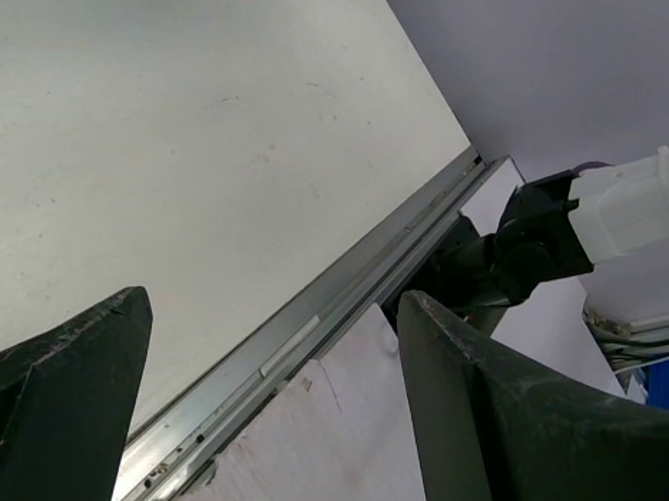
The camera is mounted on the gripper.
### For this image, determine the depth of point (x=178, y=391). Answer in centimetres. A rough figure will do. Just the number.
33

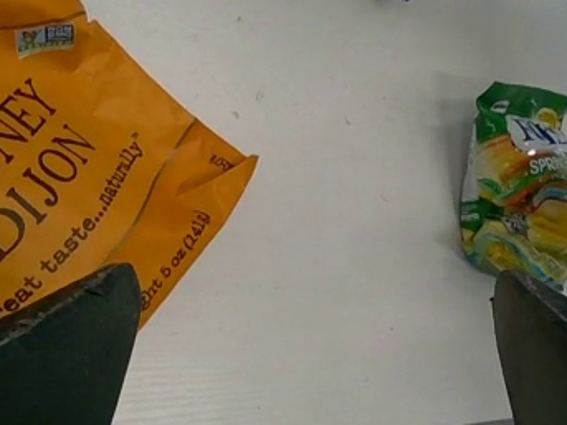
### For this image, determine the depth of point (x=541, y=205). Answer in centimetres. A rough figure will do. Just the number.
46

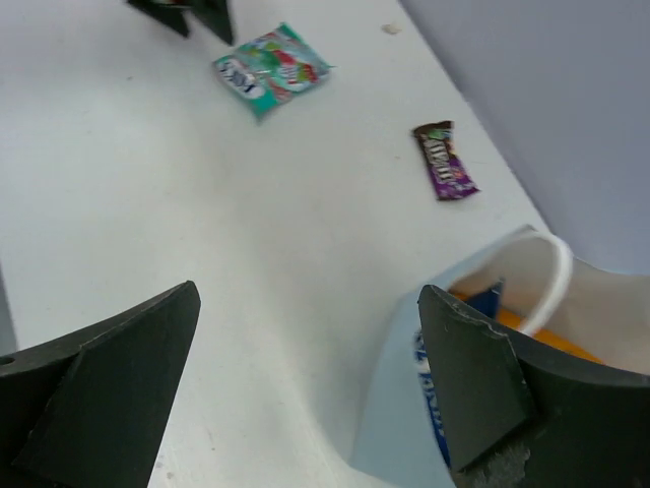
### For this image, determine the depth of point (x=632, y=224). Answer in centimetres. A rough figure will do. Just the number.
49

